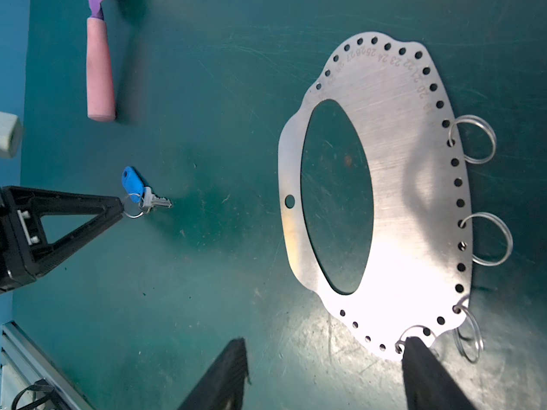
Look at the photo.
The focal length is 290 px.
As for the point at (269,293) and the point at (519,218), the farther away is the point at (269,293).
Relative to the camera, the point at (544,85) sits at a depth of 0.11 m.
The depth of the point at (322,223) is 0.18 m.
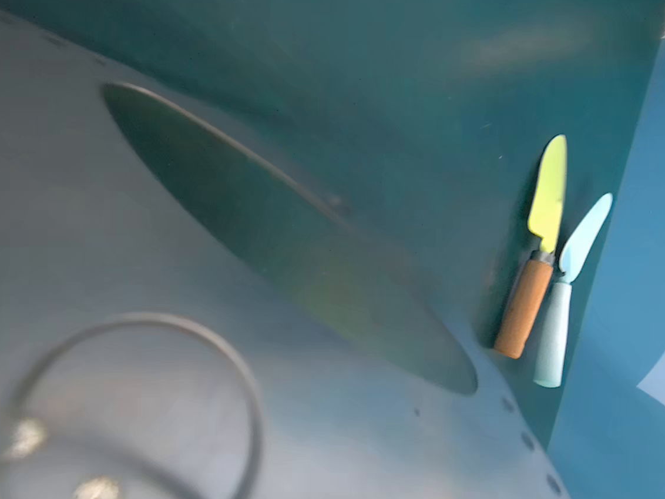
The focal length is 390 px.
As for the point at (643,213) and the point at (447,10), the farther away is the point at (643,213).
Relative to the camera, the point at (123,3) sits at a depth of 0.12 m.
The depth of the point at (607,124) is 0.44 m.
